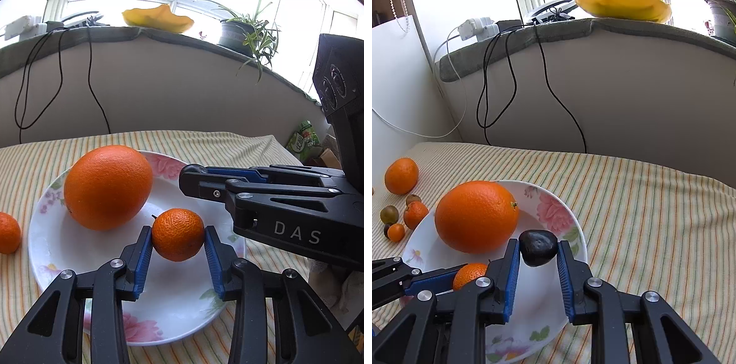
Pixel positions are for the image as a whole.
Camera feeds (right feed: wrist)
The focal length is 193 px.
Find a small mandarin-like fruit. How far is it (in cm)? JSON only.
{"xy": [415, 213], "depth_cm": 21.3}
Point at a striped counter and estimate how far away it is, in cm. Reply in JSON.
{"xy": [659, 218], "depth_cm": 16.8}
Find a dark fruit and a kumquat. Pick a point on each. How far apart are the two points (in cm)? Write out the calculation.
Dark fruit: pixel (538, 248), depth ~ 11.4 cm
Kumquat: pixel (395, 232), depth ~ 21.7 cm
Difference across the image ~ 20.1 cm
Depth difference = 21.7 - 11.4 = 10.3 cm
Straight-line distance = sqrt(difference across the image**2 + depth difference**2) = sqrt(20.1**2 + 10.3**2) = 22.6 cm
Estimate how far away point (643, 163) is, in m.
0.222
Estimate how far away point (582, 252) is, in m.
0.134
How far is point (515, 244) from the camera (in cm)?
11.3
